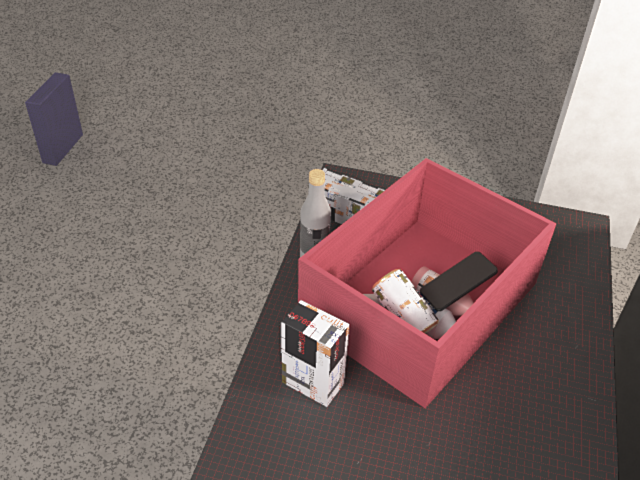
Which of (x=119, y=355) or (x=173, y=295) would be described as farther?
(x=173, y=295)

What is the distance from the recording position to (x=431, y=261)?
61.50 inches

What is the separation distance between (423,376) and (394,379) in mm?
79

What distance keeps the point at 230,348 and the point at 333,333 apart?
1.188 m

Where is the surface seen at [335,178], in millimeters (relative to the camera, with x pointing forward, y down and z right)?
(1634, -136, 34)

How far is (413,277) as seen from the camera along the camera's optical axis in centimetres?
146.1

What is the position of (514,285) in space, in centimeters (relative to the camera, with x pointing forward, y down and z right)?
(138.6, 8.5, 36.4)

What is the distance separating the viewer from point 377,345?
4.259 ft

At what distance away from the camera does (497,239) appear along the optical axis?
151.9cm

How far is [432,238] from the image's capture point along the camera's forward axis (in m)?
1.613

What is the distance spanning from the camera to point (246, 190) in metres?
2.893

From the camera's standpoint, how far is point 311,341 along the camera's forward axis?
47.31 inches

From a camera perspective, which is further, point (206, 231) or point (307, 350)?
point (206, 231)

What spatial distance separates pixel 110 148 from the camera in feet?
10.038

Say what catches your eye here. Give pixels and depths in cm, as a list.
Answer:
- phone [458, 281]: 139.9 cm
- box [314, 352]: 121.6 cm

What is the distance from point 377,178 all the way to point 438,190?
23.7cm

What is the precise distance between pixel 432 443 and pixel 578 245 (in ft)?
2.028

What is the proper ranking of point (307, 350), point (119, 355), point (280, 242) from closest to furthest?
point (307, 350) → point (119, 355) → point (280, 242)
